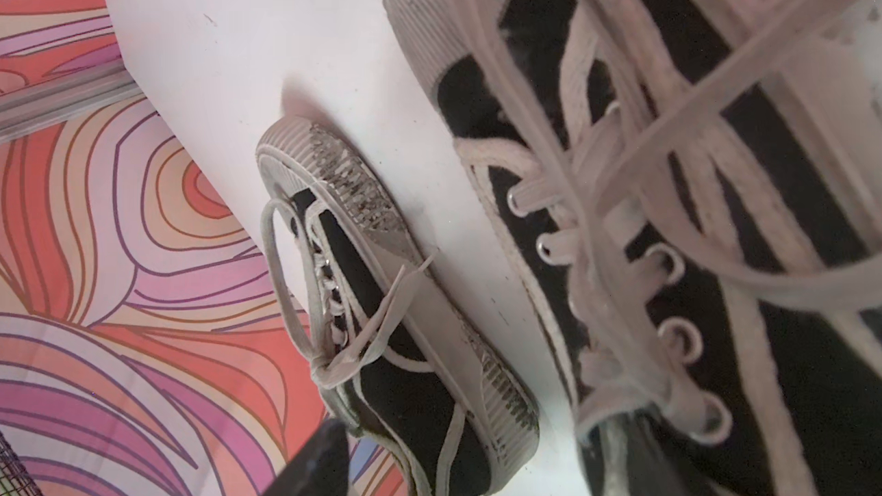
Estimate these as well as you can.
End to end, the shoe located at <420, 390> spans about 0.233 meters.
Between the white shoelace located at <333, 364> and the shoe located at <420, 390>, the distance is 0.050 meters.
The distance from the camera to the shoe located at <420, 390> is 0.254 meters.
